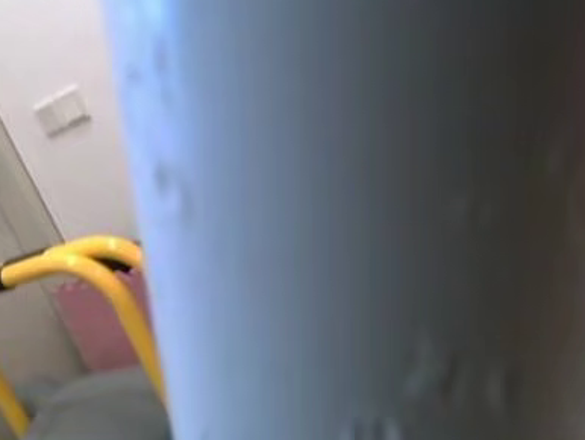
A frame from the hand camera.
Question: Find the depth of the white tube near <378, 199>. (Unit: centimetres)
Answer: 4.1 cm

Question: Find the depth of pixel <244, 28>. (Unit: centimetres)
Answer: 4.2 cm

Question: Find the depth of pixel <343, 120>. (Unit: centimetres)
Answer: 4.1 cm

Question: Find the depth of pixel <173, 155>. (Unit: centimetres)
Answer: 4.9 cm

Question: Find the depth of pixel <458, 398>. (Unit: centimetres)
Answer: 4.8 cm

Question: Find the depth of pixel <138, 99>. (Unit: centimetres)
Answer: 5.0 cm

